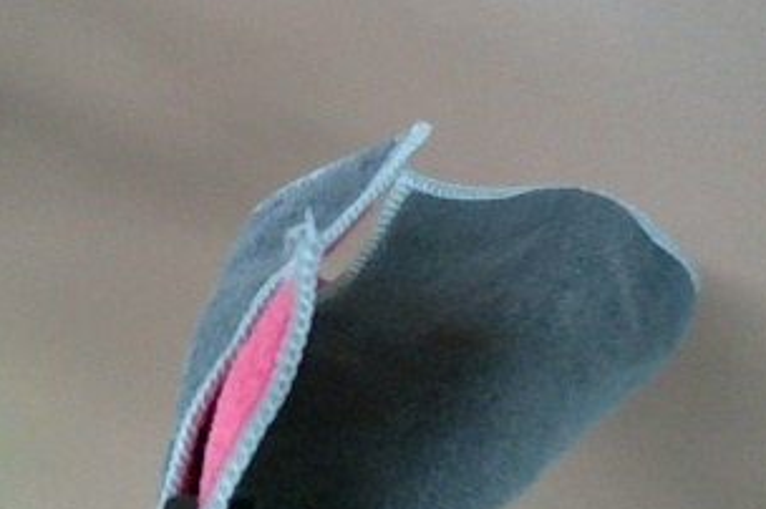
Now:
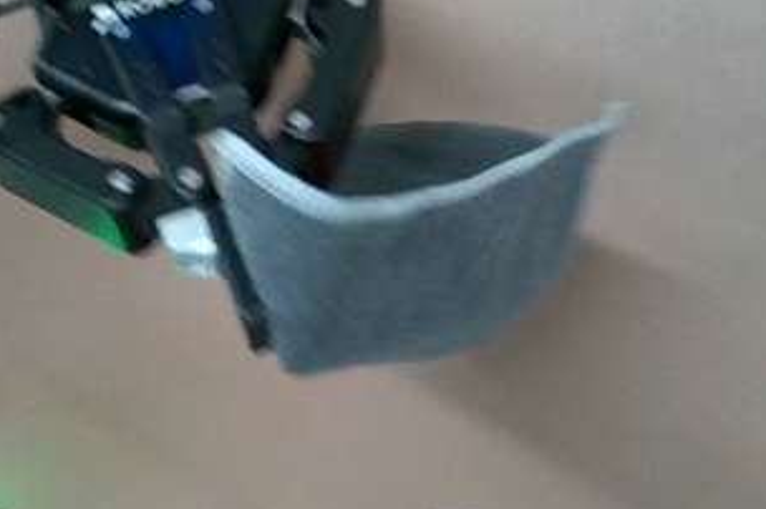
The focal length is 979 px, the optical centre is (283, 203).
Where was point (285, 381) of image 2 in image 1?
hidden
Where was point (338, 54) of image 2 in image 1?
moved
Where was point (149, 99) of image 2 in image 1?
moved
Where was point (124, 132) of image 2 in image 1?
moved
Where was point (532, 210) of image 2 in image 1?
moved
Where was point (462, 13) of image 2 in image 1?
out of view
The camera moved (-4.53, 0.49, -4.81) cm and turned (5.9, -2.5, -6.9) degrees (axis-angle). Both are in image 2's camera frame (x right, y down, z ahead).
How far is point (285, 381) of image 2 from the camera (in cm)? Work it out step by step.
Match in image 1: hidden, so can't triangulate
Depth ≈ 63.5 cm
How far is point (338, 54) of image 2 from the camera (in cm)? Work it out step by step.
Match in image 1: it moved, so can't triangulate
Depth ≈ 28.9 cm
